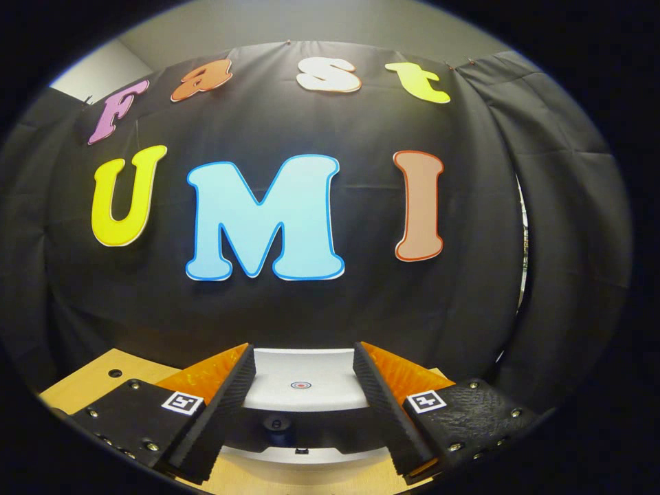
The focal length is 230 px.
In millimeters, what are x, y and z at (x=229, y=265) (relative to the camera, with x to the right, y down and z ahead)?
(-208, 43, 423)

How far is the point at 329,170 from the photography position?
0.439 m

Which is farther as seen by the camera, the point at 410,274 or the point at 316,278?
the point at 410,274

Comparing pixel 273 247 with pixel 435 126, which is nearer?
pixel 273 247

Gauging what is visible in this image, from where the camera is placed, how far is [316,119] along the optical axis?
0.441 metres

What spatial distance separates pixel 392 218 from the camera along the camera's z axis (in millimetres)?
478

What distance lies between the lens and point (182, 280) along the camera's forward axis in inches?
16.53

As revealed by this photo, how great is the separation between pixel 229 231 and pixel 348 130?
0.378 m

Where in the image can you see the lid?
(302, 375)

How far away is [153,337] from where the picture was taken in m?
0.421

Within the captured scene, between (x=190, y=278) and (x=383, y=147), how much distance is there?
573 mm

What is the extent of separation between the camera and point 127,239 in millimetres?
365

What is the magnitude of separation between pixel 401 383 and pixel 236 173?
48.2cm

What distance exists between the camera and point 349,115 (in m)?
0.451

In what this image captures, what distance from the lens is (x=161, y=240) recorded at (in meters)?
0.405

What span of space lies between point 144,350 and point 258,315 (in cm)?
46.1

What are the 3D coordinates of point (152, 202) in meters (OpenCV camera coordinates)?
(-0.425, -0.131, 0.391)
